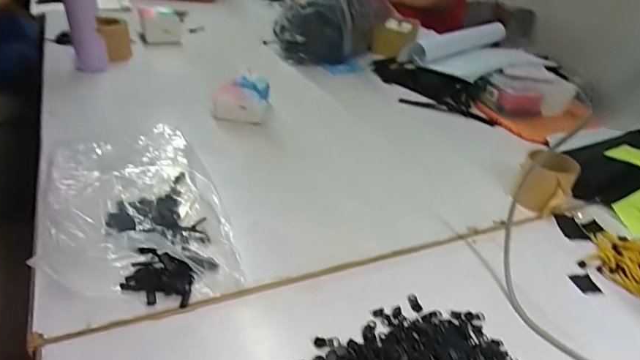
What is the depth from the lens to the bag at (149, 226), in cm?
57.6
